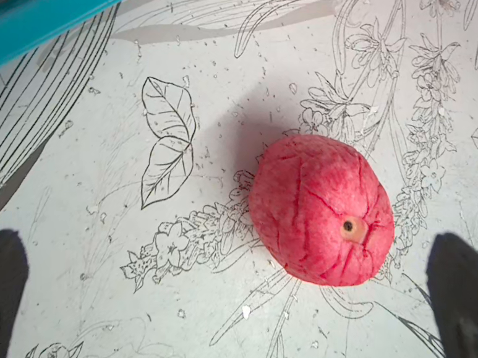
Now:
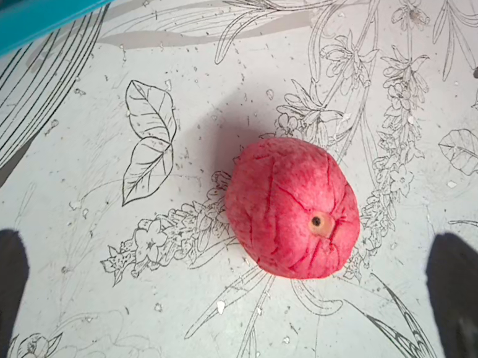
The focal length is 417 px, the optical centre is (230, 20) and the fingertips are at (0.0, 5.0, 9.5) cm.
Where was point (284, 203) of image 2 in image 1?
[314, 208]
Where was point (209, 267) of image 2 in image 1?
[233, 271]
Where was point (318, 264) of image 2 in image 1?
[351, 271]
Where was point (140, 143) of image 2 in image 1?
[158, 143]
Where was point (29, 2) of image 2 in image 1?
out of view
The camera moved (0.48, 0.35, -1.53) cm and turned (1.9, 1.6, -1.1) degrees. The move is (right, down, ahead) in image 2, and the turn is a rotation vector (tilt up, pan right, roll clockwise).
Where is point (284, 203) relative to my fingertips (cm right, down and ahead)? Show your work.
Same point in image 1: (314, 208)
Lens distortion: small
Without the rotation = (314, 208) rotated by (-1.9, -1.6, 1.1) degrees = (299, 225)
Disparity in y = 225 - 203 = 22 px
Pixels from centre = 225 - 20 = 205 px
Depth = (focal length × move down - pixels from centre × move ahead) / disparity = (417 × 0.35 - 205 × (-1.53)) / 22 = (145.95 - (-313.65)) / 22 = 459.6 / 22 = 20.9 cm
Right of the camera ≈ 2.7 cm
Down from the camera ≈ 8.6 cm
Offset = (right, down, depth) - fingertips = (2.7, 8.6, 20.9) - (0.0, 5.0, 9.5) = (2.7, 3.6, 11.4) cm
If I closed now, would that point be between the fingertips? no
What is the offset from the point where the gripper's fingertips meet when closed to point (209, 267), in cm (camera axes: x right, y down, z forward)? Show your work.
Same point in image 1: (233, 271)
Lens distortion: small
Without the rotation = (233, 271) rotated by (-1.9, -1.6, 1.1) degrees = (216, 290)
Disparity in y = 290 - 267 = 23 px
Pixels from centre = 290 - 20 = 270 px
Depth = (focal length × move down - pixels from centre × move ahead) / disparity = (417 × 0.35 - 270 × (-1.53)) / 23 = (145.95 - (-413.1)) / 23 = 559.05 / 23 = 24.3 cm
Right of the camera ≈ -1.2 cm
Down from the camera ≈ 13.5 cm
Offset = (right, down, depth) - fingertips = (-1.2, 13.5, 24.3) - (0.0, 5.0, 9.5) = (-1.2, 8.5, 14.8) cm
If I closed now, would that point be between the fingertips? no
